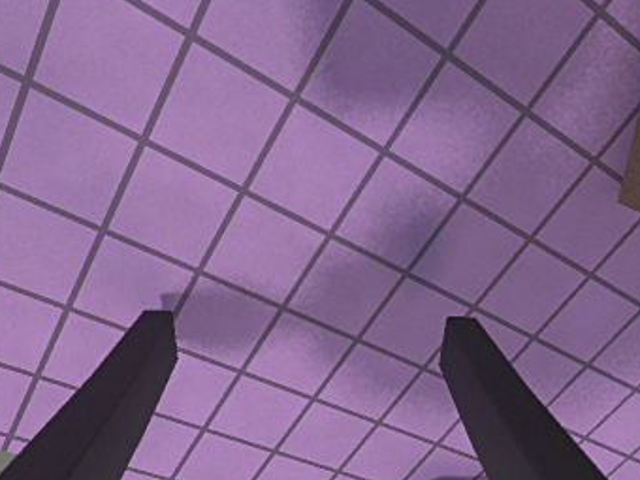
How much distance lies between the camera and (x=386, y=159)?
4.27 inches

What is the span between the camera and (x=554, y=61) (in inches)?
4.08

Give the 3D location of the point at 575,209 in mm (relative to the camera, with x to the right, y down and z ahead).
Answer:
(73, -9, 123)

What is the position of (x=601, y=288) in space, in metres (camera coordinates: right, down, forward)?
(0.089, 0.015, 0.137)

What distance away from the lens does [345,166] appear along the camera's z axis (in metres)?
0.108

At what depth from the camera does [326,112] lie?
10.1cm

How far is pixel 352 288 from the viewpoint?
12.4cm

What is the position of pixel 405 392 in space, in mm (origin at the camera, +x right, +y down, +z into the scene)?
(29, 51, 145)

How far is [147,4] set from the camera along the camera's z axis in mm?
86

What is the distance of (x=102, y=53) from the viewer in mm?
89

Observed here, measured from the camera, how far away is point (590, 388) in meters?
0.156

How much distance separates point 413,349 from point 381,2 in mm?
100

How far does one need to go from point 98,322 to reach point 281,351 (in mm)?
53

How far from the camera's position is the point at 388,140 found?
0.106 m
